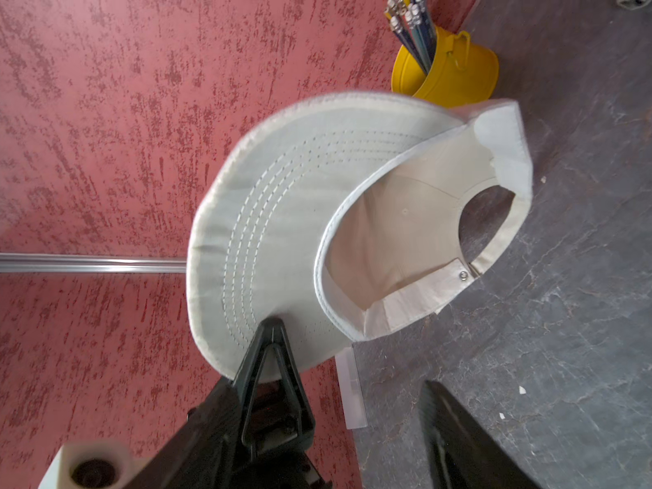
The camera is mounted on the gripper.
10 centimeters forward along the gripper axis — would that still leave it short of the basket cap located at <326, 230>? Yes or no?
no

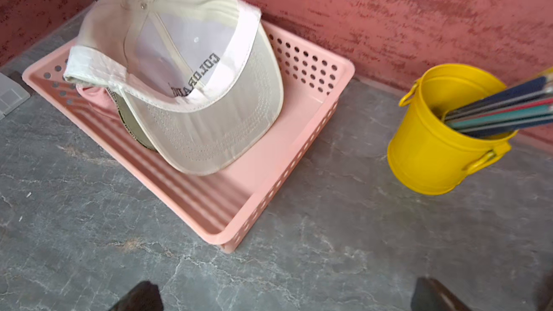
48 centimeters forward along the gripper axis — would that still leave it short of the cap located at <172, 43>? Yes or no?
no

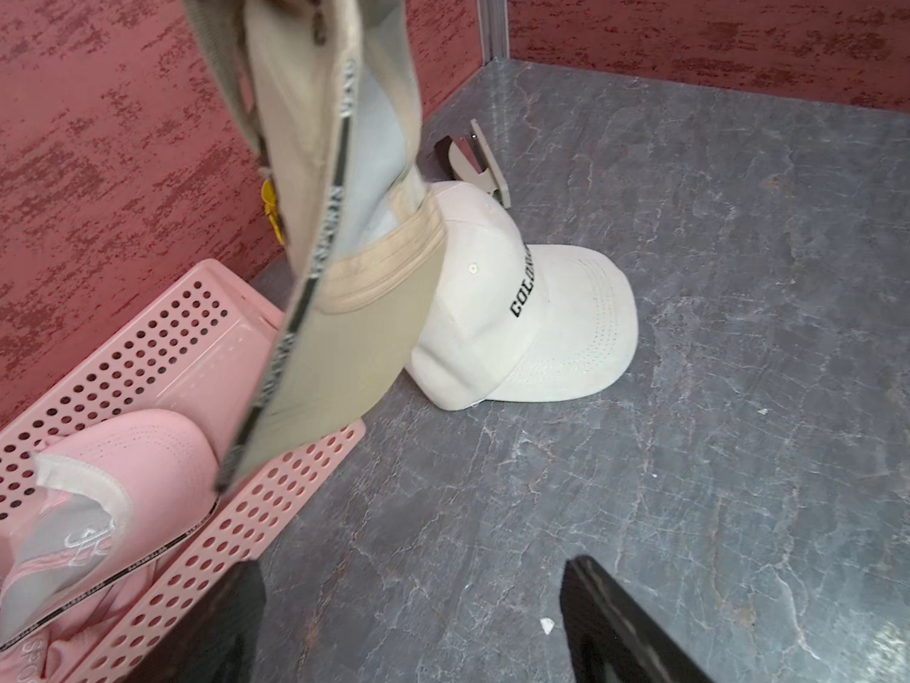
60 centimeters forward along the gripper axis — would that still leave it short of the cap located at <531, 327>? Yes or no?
no

